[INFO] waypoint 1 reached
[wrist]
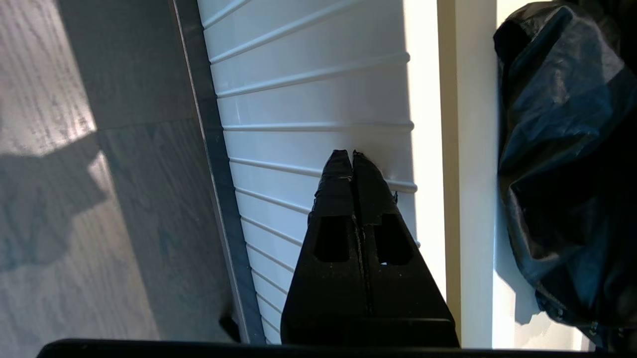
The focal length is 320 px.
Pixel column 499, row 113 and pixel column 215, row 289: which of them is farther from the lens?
My answer is pixel column 215, row 289.

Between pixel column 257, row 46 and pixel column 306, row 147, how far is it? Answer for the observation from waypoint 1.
Approximately 64 mm.

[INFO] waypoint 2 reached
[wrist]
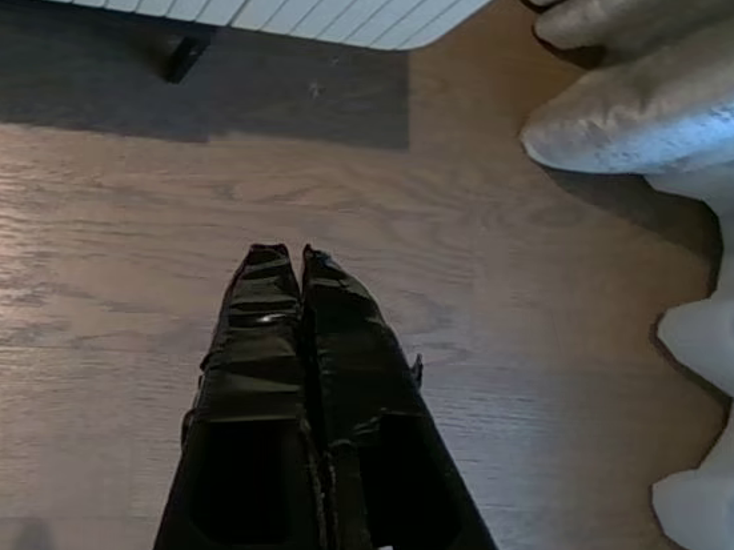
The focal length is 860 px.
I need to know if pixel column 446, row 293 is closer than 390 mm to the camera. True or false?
false

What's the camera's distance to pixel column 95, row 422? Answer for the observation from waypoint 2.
Roughly 622 mm.

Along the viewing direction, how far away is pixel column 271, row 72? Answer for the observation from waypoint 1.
Somewhere near 167 mm.

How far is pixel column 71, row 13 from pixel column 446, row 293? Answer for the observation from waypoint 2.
Estimated: 400 mm.

